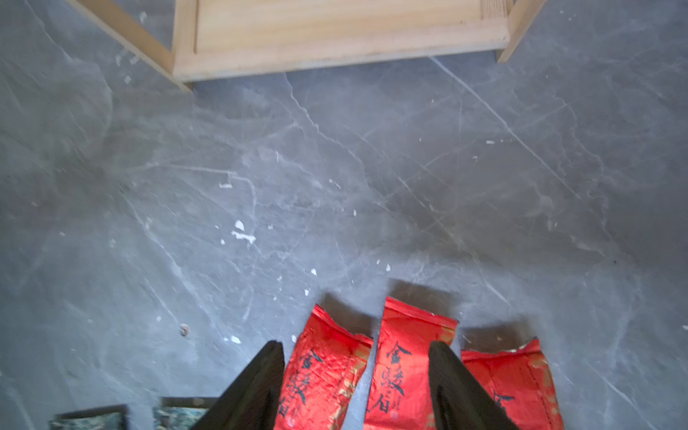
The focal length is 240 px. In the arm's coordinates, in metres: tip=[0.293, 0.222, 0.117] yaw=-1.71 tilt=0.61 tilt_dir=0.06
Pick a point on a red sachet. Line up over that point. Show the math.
Red sachet: pixel (400, 404)
Going straight down, the gripper lands at: (370, 297)
Error right in the image ≈ 0.022 m
Error up in the image ≈ -0.068 m
Image right, in the arm's axes = (cos(yaw), sin(yaw)) = (cos(-1.71), sin(-1.71)) = (-0.139, -0.990)
Image up, in the arm's axes = (-sin(yaw), cos(yaw)) = (0.990, -0.139)
Move = error right · image right + error up · image up = 0.022 · (-0.139, -0.990) + (-0.068) · (0.990, -0.139) = (-0.070, -0.012) m
Goal = tip + move = (0.293, 0.222) + (-0.070, -0.012) = (0.223, 0.210) m
Distance to move = √((-0.070)² + (-0.012)²) = 0.071 m
Already lined up (within 0.02 m)? 0.071 ≥ 0.02, so no
